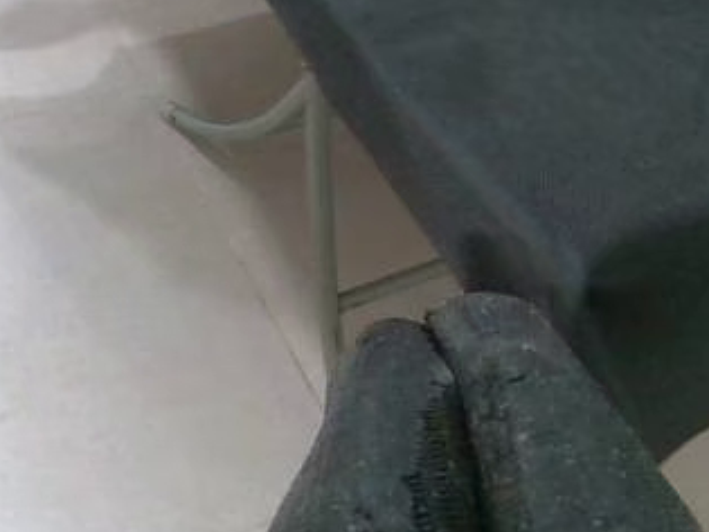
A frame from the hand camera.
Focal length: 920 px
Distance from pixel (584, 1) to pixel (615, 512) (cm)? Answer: ~21.0 cm.
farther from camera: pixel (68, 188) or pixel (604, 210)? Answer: Pixel (68, 188).
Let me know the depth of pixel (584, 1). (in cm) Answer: ~24.7 cm.
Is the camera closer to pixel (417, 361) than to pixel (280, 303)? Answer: Yes.
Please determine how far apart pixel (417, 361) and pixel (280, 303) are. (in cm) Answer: ~99.3 cm.
